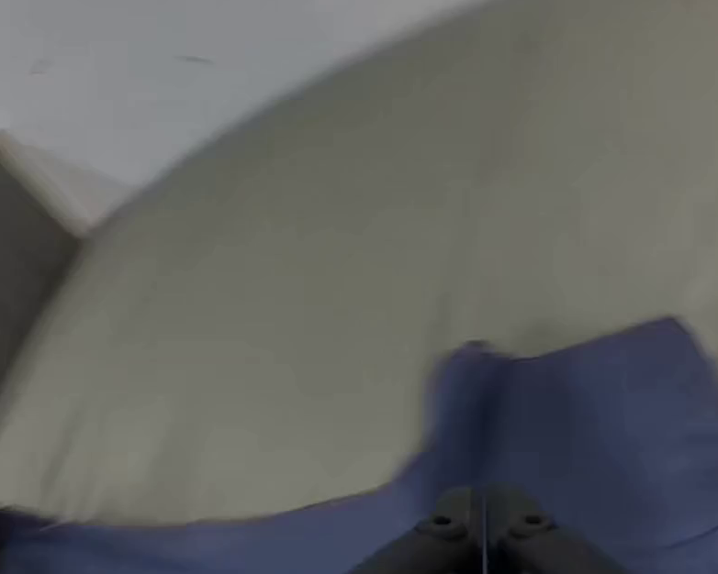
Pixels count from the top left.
camera depth of the spot at pixel <438, 278>:
35.5 cm
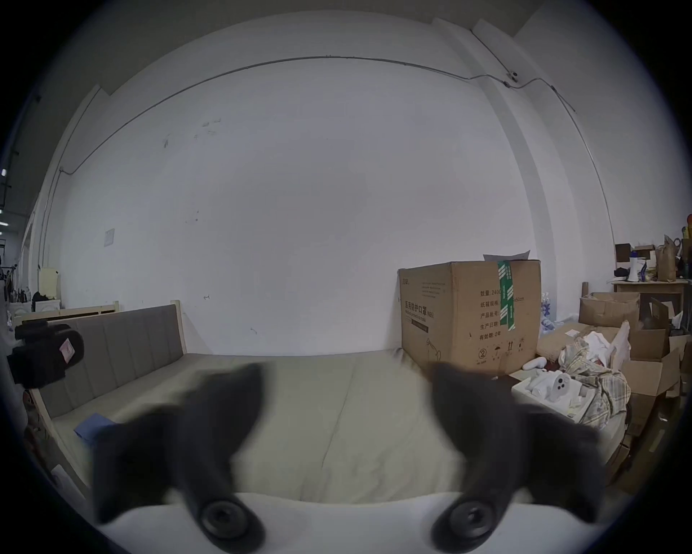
camera depth of the spot at pixel <234, 152>:
118.8 cm
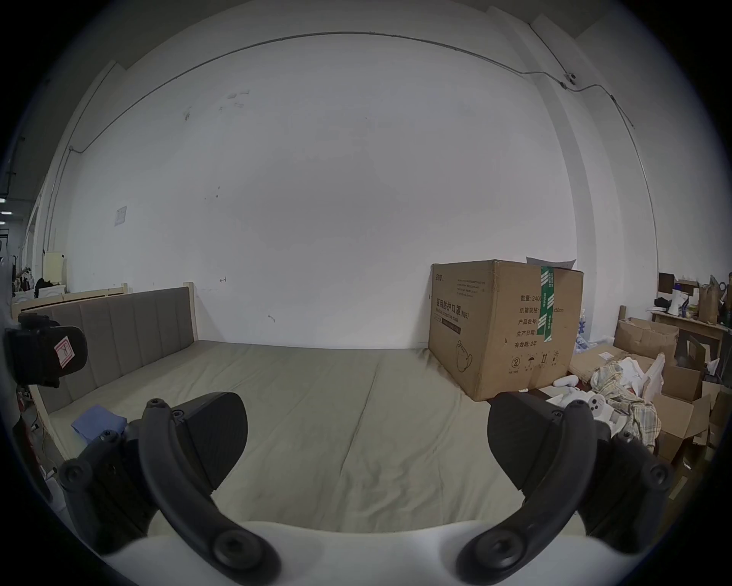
camera depth of the spot at pixel <411, 269>:
121.5 cm
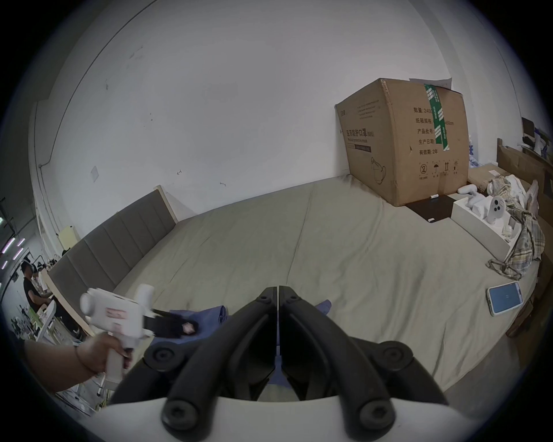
camera depth of the spot at pixel <189, 257>:
66.5 cm
